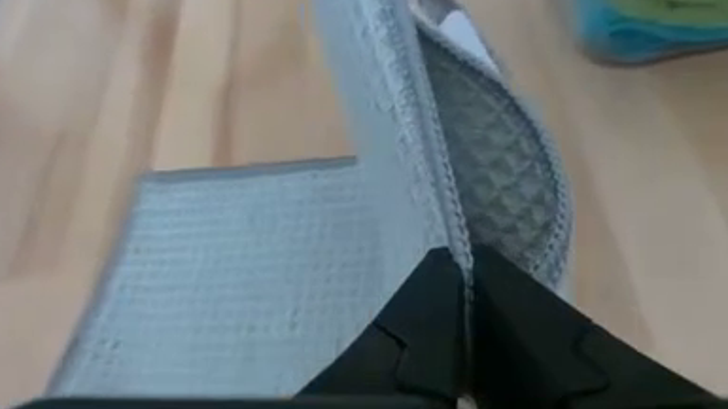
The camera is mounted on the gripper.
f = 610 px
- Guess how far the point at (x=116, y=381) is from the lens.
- 29.6 cm.
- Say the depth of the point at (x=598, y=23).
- 29.9 cm.
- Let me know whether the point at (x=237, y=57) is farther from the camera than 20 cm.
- Yes.
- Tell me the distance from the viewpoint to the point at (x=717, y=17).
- 28.1 cm.
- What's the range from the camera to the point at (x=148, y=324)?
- 30.8 cm.
